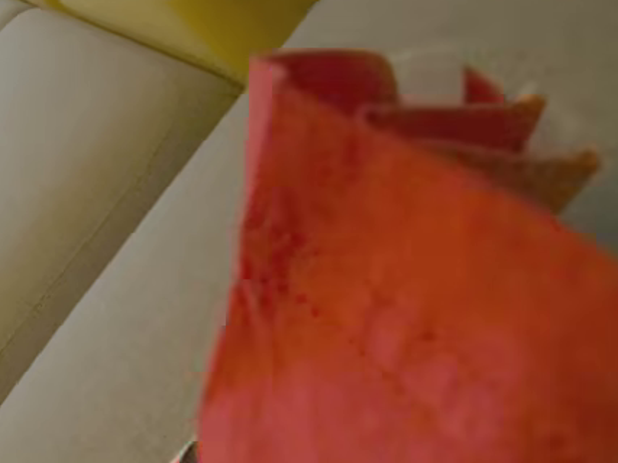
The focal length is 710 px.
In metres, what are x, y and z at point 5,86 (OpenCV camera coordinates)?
(-0.420, -0.200, 1.014)

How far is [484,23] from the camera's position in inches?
9.81

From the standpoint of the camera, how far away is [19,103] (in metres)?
0.870

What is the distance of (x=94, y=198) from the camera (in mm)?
553

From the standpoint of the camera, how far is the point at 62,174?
58.5cm

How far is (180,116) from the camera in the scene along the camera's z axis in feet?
1.863

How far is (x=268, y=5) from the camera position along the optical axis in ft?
1.718

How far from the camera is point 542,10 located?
232mm

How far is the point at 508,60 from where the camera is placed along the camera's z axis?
22.6 cm

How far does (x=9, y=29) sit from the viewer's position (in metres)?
1.347
